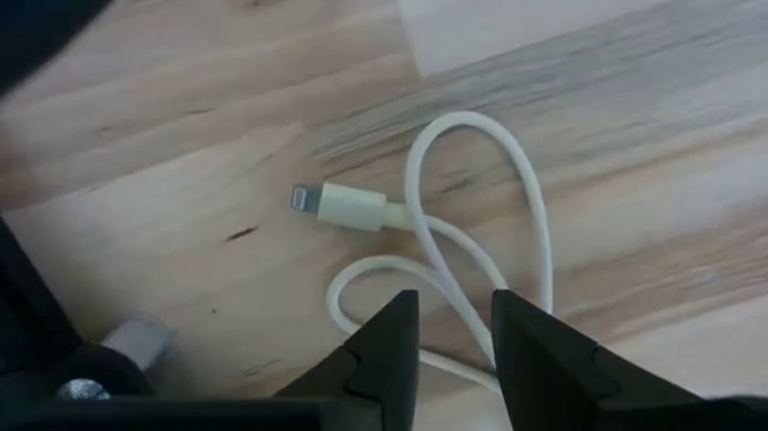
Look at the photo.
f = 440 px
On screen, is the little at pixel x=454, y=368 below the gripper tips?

yes

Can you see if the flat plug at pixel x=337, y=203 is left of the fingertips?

yes

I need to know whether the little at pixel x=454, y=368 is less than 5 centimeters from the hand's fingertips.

yes

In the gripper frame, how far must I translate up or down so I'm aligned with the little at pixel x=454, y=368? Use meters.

down: 0.023 meters

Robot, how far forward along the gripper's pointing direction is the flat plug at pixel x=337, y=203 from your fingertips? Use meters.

0.007 meters

